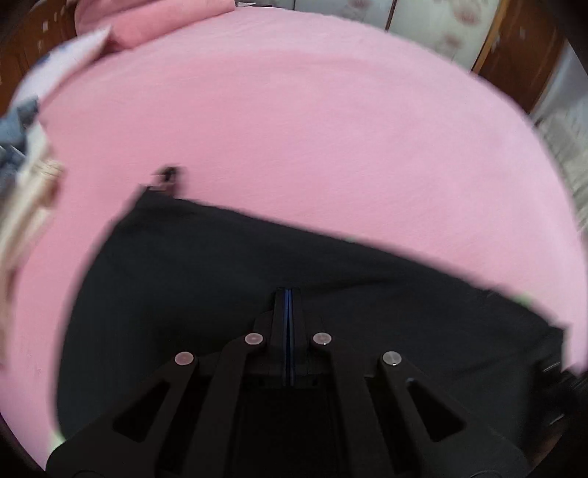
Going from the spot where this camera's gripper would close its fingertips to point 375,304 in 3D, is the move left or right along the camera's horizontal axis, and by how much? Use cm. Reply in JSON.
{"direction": "right", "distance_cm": 5.4}

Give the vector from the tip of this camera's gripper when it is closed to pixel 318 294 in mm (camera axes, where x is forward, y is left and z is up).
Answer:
(5, -17, 0)

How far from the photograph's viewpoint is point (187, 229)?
0.483 ft

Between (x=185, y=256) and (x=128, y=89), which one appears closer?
(x=185, y=256)

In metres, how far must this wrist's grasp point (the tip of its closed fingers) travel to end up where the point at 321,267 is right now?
0.03

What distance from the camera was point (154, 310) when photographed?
124 mm

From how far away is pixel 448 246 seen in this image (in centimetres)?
17.1

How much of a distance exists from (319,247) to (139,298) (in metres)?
0.13

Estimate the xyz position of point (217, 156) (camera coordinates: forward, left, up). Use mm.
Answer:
(185, 66, 73)

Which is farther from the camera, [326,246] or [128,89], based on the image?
[128,89]

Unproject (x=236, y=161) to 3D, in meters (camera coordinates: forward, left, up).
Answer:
(0.184, 0.047, 0.066)

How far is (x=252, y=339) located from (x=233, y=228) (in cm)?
8.7

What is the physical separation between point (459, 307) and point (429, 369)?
0.176ft

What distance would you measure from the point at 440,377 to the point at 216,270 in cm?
17.5

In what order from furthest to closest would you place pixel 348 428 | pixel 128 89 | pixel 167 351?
pixel 128 89
pixel 167 351
pixel 348 428

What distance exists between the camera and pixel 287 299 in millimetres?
114

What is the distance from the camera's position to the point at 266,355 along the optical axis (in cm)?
7.7

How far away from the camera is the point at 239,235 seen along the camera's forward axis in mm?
149

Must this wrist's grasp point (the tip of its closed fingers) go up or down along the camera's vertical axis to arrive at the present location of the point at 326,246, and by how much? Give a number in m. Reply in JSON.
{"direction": "up", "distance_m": 0.029}

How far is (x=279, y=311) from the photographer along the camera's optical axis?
10.3cm

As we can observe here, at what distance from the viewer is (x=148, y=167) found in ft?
0.57

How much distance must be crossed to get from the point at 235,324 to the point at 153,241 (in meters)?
0.08

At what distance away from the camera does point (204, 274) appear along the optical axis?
5.31 inches

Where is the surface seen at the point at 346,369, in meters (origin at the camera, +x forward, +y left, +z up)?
(0.064, -0.018, -0.043)

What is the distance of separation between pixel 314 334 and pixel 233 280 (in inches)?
2.58

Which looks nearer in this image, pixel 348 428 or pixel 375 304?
pixel 348 428

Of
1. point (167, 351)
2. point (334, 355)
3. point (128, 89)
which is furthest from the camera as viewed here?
point (128, 89)
